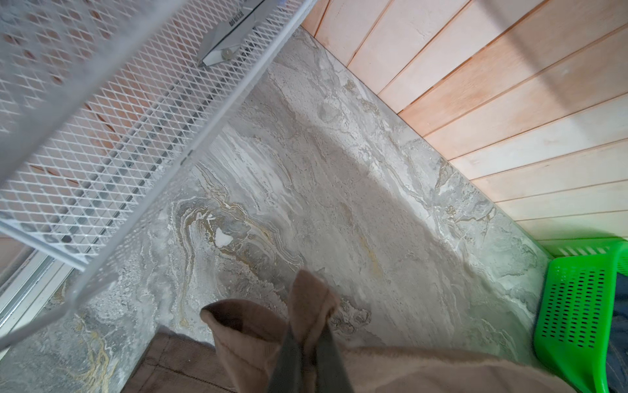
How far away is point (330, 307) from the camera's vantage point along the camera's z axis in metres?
0.087

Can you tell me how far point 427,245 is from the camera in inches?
14.15

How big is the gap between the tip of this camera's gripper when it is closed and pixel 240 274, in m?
0.189

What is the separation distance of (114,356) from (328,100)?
0.380m

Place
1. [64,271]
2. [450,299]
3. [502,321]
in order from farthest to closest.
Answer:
[502,321], [450,299], [64,271]

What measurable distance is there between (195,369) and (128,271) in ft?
0.394

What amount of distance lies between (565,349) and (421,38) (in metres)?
0.511

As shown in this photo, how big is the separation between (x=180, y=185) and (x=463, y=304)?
1.514 feet

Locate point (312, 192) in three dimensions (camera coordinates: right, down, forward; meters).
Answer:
(0.008, -0.014, 0.305)

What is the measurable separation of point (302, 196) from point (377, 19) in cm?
24.1

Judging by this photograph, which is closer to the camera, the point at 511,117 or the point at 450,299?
the point at 511,117

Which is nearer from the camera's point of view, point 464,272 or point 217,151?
point 217,151

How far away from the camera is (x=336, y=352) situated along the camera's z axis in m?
0.073

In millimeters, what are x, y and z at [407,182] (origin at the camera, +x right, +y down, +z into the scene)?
(165, -31, 362)

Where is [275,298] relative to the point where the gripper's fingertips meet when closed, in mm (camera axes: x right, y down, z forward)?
(-39, 59, 179)

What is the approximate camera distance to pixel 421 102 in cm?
35.3

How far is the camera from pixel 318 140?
317 millimetres

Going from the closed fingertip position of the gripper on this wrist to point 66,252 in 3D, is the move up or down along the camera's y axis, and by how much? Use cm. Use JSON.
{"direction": "up", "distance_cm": 2.7}

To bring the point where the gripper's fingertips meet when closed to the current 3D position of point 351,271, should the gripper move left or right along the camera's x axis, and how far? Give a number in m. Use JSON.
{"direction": "right", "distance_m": 0.063}

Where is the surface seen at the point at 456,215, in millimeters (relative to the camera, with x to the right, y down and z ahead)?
(264, 20, 388)

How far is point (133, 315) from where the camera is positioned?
0.226 meters

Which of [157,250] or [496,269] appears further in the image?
[496,269]

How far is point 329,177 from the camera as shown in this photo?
12.45 inches

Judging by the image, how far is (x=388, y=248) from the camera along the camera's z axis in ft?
1.098

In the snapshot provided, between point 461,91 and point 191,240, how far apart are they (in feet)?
1.325

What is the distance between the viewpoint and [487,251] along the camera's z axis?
0.402 m

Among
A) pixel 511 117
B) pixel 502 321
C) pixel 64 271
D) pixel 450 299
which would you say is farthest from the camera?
pixel 502 321
